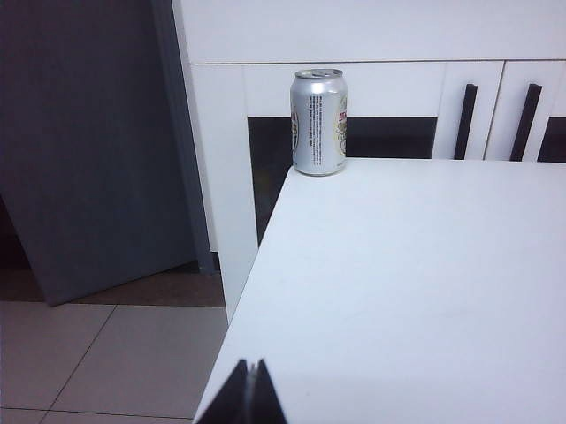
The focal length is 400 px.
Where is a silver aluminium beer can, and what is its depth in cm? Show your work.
Position in the image: (319, 90)
Opposite edges: (318, 69), (318, 175)
Size in the image = 175 - 69 = 106 px
True size ≈ 11.9 cm
Depth = focal length * true size / size in the image = 400 * 11.9 / 106 = 44.9 cm
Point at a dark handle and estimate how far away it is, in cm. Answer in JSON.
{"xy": [531, 101], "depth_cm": 49.7}
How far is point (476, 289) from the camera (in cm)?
29.6
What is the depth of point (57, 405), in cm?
112.6
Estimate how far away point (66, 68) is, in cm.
114.0
